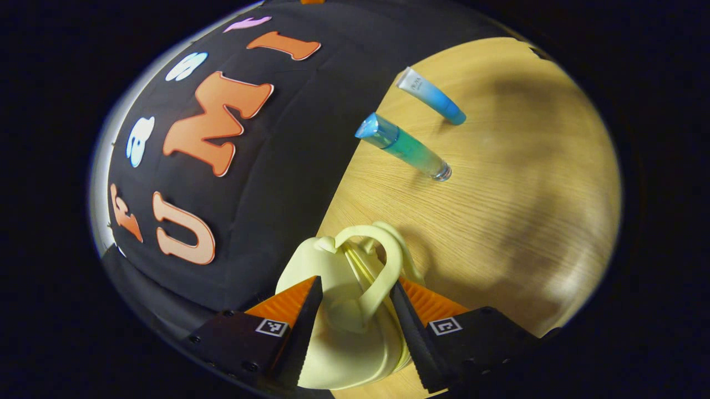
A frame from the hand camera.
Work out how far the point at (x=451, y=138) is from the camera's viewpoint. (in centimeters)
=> 25.0 cm
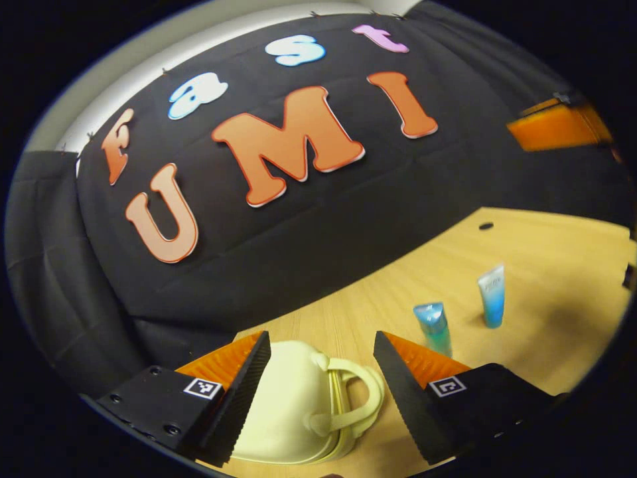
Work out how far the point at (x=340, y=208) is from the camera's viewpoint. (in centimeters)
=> 62.8 cm
